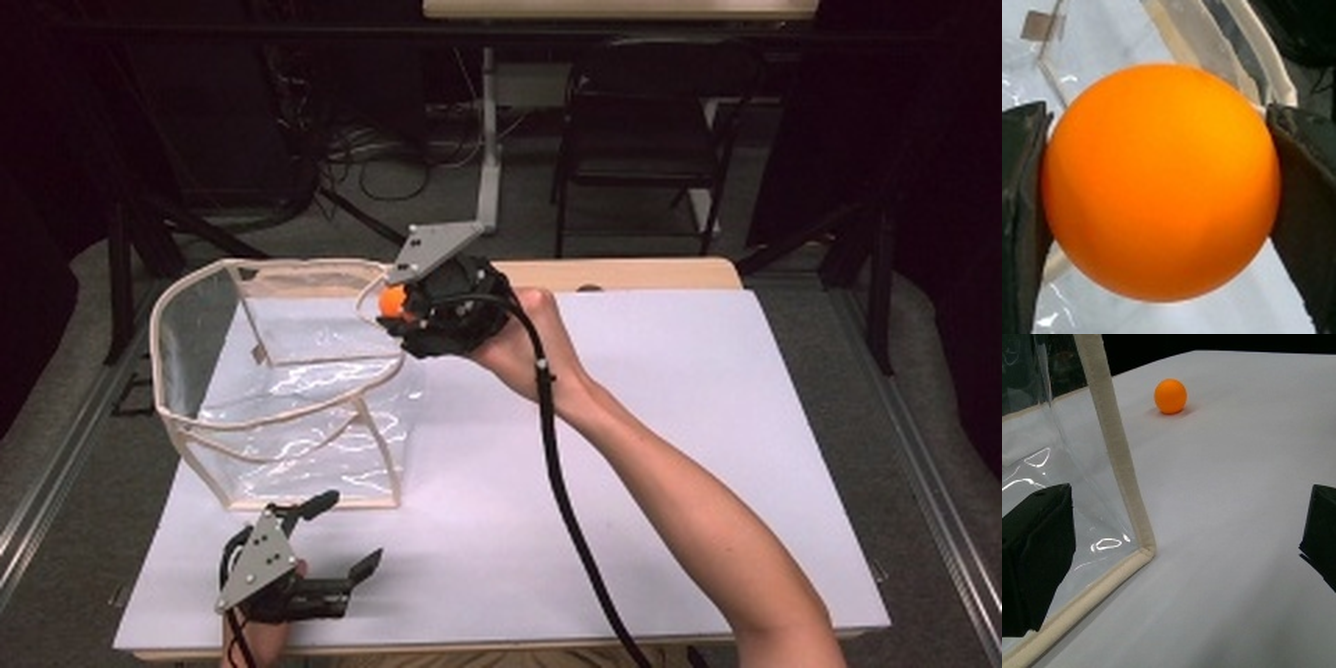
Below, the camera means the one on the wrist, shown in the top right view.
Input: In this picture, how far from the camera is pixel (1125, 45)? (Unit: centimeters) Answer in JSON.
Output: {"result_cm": 50.0}
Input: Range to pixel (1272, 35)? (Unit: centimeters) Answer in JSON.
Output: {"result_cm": 162.2}
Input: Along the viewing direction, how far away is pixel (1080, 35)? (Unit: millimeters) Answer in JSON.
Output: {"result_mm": 483}
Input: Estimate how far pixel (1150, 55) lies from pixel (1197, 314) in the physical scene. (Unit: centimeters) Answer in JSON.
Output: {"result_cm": 23.3}
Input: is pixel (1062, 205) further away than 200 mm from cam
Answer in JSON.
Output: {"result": false}
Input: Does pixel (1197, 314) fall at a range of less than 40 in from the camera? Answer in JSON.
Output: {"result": true}
